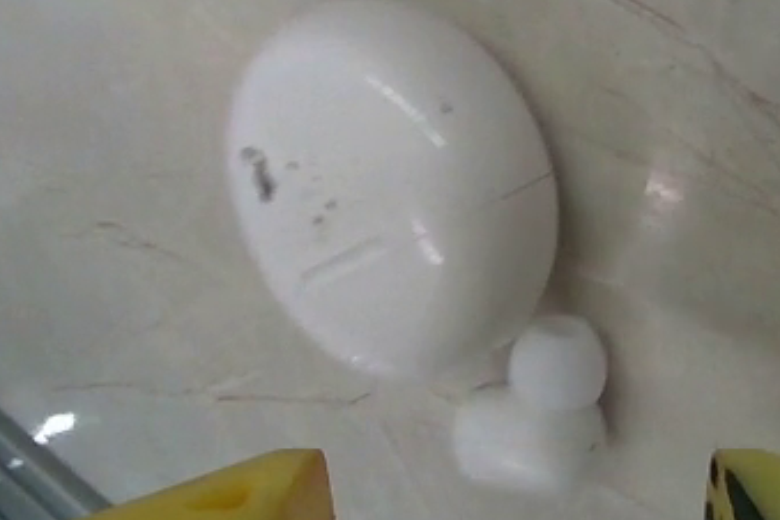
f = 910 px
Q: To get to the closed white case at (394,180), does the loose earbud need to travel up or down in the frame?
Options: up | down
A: up
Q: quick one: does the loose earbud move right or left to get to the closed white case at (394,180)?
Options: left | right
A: left
